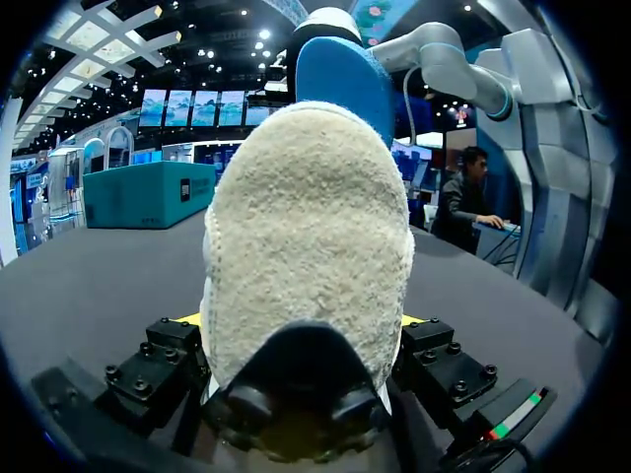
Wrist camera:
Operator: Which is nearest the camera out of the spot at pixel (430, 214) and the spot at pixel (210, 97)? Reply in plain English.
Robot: The spot at pixel (430, 214), by the look of it.
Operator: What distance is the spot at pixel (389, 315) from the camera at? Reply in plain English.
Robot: About 0.05 meters from the camera.
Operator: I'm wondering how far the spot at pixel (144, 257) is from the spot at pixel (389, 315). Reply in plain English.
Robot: I'd say 0.31 meters.
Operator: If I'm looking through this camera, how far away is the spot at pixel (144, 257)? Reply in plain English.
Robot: Its depth is about 0.23 meters.
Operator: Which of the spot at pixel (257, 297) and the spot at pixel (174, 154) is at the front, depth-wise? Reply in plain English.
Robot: The spot at pixel (257, 297) is in front.
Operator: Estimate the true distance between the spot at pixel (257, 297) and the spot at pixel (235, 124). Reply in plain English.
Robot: Around 5.49 meters.
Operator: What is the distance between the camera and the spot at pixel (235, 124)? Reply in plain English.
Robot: The camera is 4.42 meters from the spot at pixel (235, 124).
